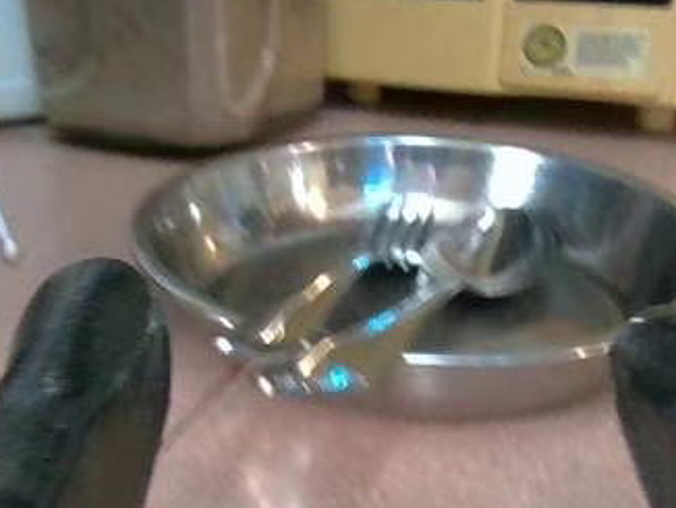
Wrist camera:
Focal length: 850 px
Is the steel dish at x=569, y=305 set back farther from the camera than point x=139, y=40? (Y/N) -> N
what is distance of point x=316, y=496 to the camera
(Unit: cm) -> Maybe 17.6 centimetres.
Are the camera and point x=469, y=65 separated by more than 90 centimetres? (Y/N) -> N
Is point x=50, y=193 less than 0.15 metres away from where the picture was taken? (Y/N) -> N
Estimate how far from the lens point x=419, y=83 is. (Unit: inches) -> 17.0 inches, roughly.
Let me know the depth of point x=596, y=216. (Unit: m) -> 0.285 metres or so.
